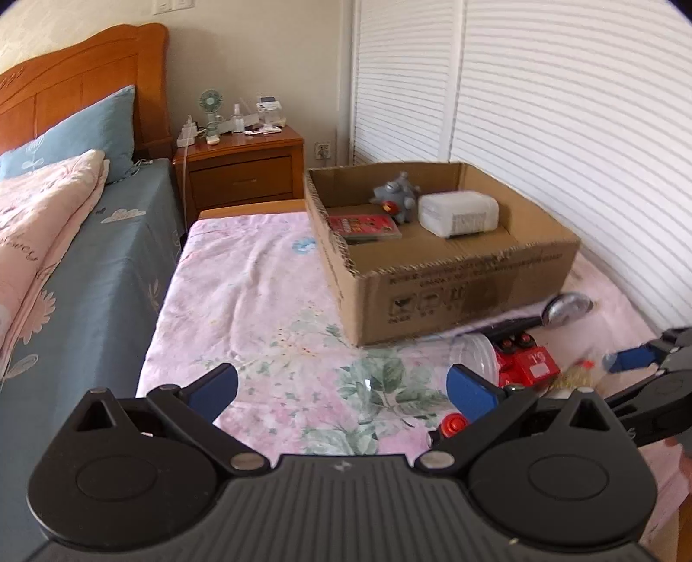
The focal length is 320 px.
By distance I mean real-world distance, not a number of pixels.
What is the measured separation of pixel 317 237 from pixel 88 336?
1.230ft

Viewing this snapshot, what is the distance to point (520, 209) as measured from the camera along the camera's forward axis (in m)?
0.352

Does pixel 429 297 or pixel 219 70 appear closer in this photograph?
pixel 429 297

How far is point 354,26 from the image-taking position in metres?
1.113

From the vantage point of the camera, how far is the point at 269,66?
1.163 meters

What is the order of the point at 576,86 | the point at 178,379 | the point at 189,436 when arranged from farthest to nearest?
1. the point at 576,86
2. the point at 178,379
3. the point at 189,436

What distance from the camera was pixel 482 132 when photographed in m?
0.672

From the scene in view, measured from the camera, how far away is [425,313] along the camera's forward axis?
25.7cm

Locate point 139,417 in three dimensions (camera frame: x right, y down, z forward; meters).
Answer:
(-0.061, 0.038, 0.077)

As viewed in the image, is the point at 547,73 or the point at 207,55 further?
the point at 207,55

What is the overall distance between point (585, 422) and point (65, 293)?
2.258 ft

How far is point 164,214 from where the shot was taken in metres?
0.836

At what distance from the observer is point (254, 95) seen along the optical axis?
4.007 feet

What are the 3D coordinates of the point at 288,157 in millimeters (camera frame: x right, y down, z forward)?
(-196, -483, 1096)

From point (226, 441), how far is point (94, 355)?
42.8 centimetres

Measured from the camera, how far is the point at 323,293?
1.052ft

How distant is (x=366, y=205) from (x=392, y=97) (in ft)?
2.791

